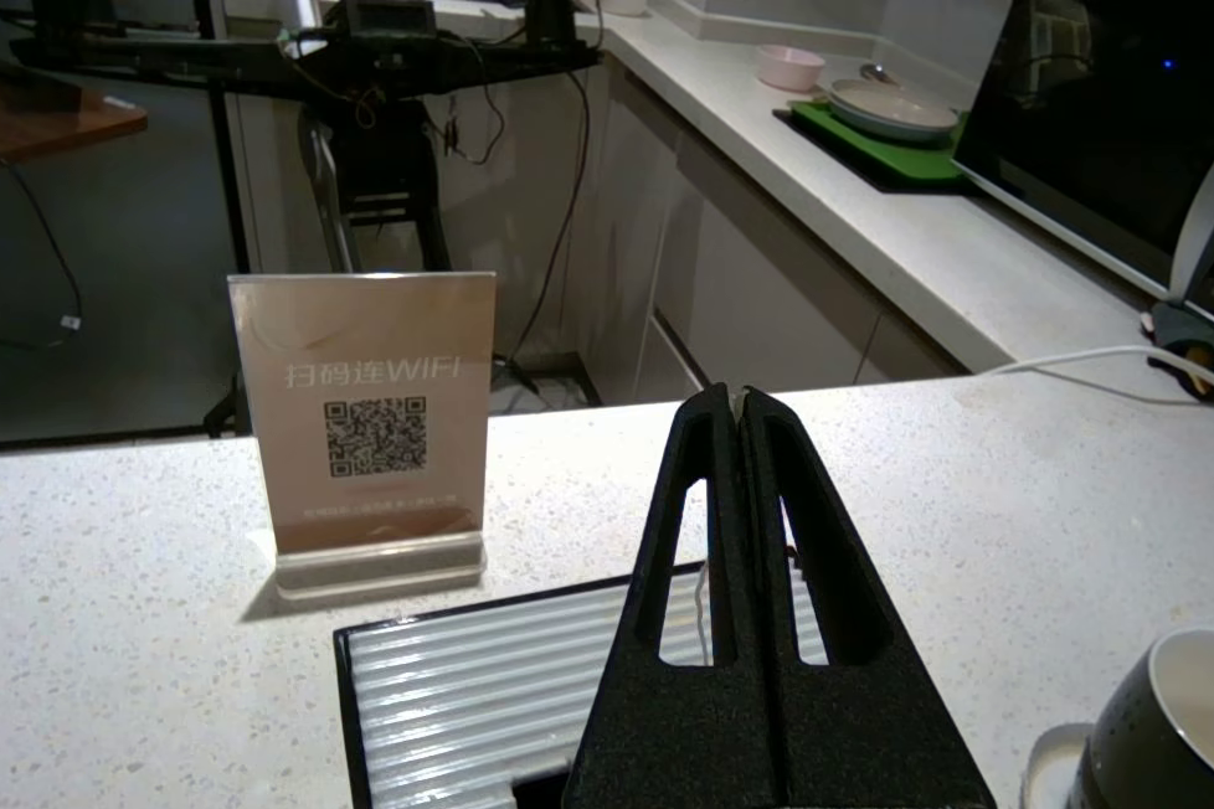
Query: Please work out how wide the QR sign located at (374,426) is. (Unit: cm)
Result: 4.3
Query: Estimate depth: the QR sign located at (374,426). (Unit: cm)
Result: 36.5
